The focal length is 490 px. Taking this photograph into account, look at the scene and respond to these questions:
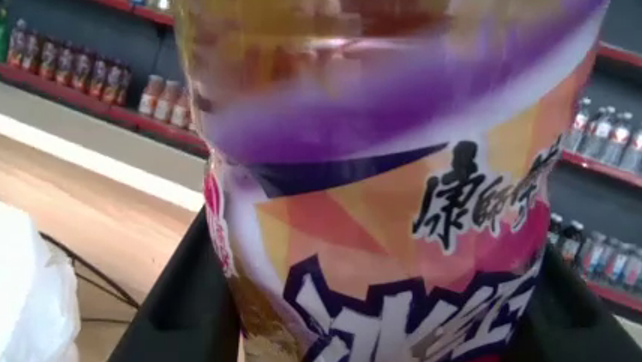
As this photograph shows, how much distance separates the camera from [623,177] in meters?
1.618

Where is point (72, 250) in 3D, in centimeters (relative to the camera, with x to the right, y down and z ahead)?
(-31.1, 8.7, 60.7)

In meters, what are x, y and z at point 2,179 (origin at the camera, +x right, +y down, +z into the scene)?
(-0.410, -0.002, 0.625)

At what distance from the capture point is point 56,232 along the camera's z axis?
0.611 meters

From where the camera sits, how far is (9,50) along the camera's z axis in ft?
5.757

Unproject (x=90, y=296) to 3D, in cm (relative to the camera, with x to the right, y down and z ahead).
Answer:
(-25.3, 12.7, 53.0)

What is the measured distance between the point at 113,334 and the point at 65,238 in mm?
186

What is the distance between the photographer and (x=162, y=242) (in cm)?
59.3

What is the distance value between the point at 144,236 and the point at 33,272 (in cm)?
22.4

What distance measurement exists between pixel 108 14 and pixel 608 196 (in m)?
2.030

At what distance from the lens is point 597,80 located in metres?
1.686

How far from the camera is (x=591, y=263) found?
165.1cm

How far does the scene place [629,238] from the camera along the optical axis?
5.820 feet

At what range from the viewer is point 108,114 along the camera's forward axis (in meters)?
1.879

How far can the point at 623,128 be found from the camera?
5.324 ft
